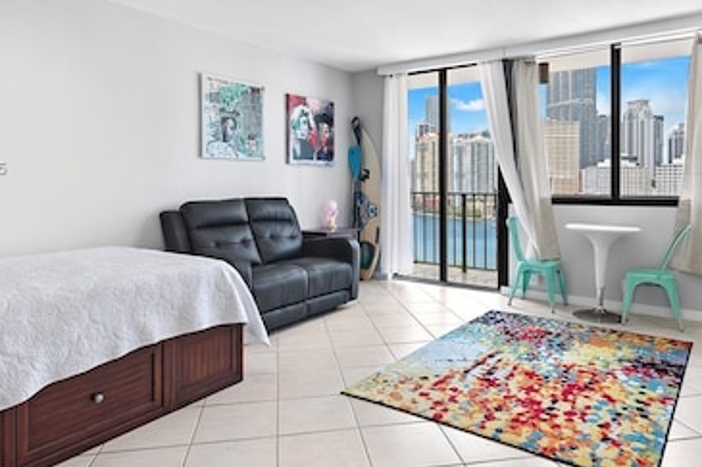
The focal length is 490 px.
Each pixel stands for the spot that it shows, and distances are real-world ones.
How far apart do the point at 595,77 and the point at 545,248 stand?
1668 millimetres

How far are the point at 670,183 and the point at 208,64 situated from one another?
162 inches

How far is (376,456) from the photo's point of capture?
223 cm

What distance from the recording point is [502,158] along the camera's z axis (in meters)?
4.67

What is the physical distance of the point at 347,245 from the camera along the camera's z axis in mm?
4540

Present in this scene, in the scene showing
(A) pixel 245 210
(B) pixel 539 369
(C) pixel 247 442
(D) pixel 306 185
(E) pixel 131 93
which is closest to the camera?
(C) pixel 247 442

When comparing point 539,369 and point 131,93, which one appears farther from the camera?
point 131,93

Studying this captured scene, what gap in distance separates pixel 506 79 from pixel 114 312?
13.1 feet

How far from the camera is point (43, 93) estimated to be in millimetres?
3144

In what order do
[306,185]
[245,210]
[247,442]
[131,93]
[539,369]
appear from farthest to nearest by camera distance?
1. [306,185]
2. [245,210]
3. [131,93]
4. [539,369]
5. [247,442]

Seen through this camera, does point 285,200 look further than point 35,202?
Yes

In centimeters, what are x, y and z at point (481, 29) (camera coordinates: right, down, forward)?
(114, -178, 396)

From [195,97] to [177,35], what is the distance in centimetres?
51

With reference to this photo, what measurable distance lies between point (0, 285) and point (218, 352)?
1.11 meters

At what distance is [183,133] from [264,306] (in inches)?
62.3

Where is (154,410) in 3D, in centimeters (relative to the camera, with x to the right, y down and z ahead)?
(-96, 85, 261)

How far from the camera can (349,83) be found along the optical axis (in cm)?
568

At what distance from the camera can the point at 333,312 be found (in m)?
4.44

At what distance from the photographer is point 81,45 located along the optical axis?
330 cm

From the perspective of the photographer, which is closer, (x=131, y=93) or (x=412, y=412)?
(x=412, y=412)

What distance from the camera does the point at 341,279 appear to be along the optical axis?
14.4 ft

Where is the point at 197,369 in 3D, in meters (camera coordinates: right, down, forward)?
(-0.82, 0.71, 2.81)

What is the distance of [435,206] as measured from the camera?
5609mm
